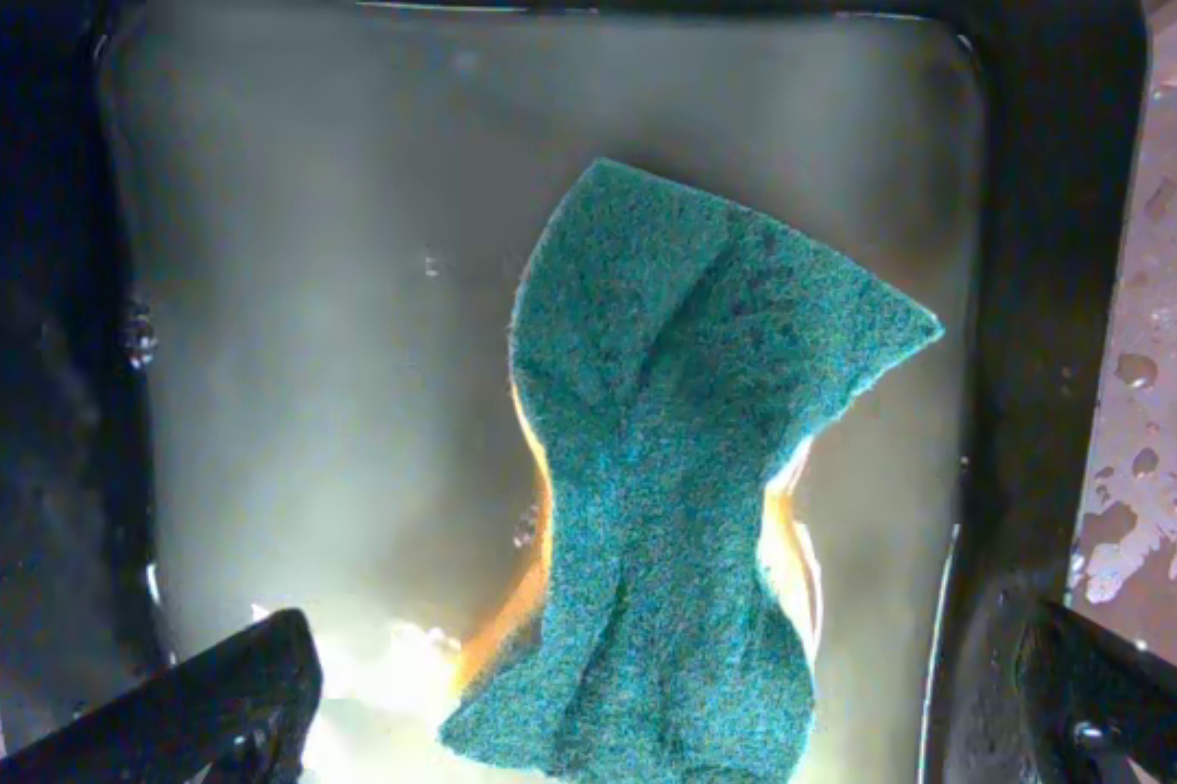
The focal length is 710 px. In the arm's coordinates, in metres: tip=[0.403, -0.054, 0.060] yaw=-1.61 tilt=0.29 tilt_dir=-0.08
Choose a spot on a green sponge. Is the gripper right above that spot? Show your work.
Green sponge: at (671, 481)
Going straight down, the gripper lands at: (664, 548)
Gap right in the image ≈ 0.001 m
Gap up in the image ≈ 0.013 m
Image right, in the arm's axes = (cos(yaw), sin(yaw)) = (cos(-1.61), sin(-1.61)) = (-0.039, -0.999)
Image up, in the arm's axes = (-sin(yaw), cos(yaw)) = (0.999, -0.039)
Move = gap right × image right + gap up × image up = 0.001 × (-0.039, -0.999) + 0.013 × (0.999, -0.039) = (0.013, -0.002) m
New position = tip + move = (0.403, -0.054) + (0.013, -0.002) = (0.416, -0.056) m
Length of the move = √(0.013² + (-0.002)²) = 0.013 m
Lined up (within 0.02 m)? 0.013 < 0.02, so yes
